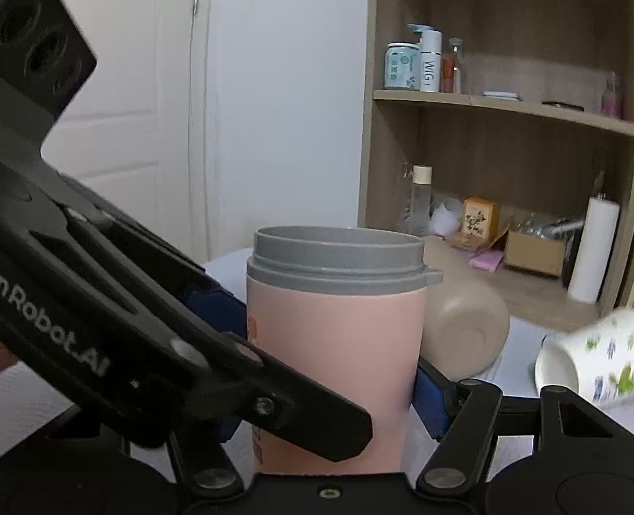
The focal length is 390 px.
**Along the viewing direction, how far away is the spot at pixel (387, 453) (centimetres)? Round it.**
11 cm, roughly.

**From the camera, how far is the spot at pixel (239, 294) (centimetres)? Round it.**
It's 38 cm away.

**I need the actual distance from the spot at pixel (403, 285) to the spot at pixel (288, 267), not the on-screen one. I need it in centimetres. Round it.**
Close to 3 cm.

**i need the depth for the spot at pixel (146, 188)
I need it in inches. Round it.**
Maybe 49 in.

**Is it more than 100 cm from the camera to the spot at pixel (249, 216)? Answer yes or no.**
yes

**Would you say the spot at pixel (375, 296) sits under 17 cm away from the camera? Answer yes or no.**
yes

